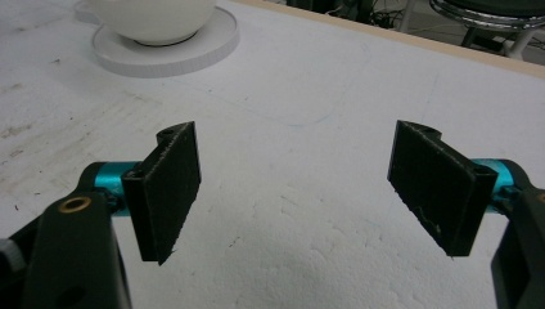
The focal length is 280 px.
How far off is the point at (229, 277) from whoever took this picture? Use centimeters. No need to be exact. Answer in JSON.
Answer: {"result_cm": 15}
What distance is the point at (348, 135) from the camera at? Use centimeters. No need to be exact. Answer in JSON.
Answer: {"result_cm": 22}
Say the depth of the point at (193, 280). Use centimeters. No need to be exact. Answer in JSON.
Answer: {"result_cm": 15}
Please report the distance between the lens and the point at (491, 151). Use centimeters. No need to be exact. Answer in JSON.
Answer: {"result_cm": 21}
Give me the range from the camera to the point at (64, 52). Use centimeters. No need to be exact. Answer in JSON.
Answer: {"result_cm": 32}
